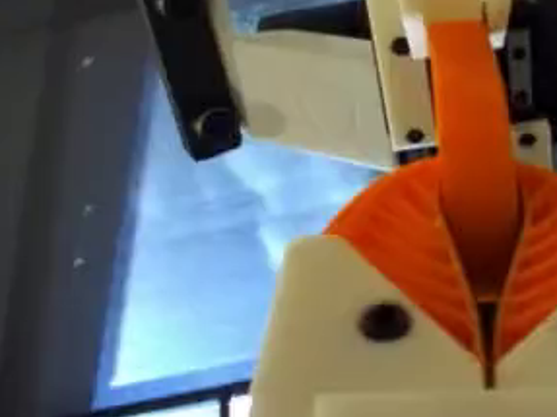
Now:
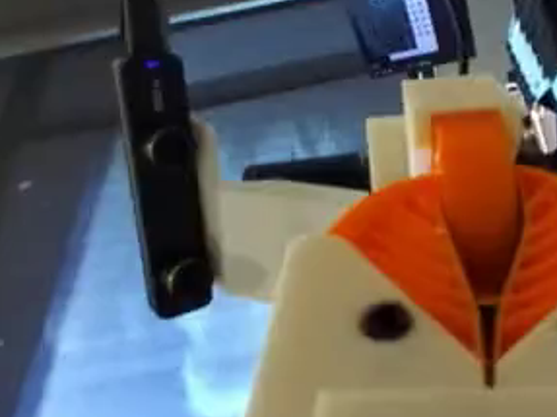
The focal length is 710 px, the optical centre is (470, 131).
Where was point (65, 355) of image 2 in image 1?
[147, 215]
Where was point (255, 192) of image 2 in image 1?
[269, 44]
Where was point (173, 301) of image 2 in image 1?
[205, 145]
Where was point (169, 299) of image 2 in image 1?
[200, 143]
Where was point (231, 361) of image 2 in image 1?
[297, 218]
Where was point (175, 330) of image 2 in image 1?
[245, 189]
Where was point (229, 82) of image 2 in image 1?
out of view
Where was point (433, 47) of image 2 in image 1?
out of view
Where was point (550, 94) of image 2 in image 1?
out of view
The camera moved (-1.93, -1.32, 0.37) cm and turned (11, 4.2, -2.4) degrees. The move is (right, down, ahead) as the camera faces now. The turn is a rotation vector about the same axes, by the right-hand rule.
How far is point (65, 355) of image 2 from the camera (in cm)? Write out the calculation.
Same point in image 1: (147, 215)
Lens distortion: small
Corrected for the turn = (147, 215) rotated by (-11, -4.2, 2.4) degrees = (60, 348)
Shift in y = 348 - 355 = -7 px, too small to triangulate
Depth by eye ~ 216.9 cm
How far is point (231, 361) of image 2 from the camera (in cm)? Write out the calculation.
Same point in image 1: (297, 218)
Lens distortion: small
Corrected for the turn = (297, 218) rotated by (-11, -4.2, 2.4) degrees = (225, 356)
Shift in x = 225 - 231 = -6 px, too small to triangulate
Depth by eye ~ 211.6 cm
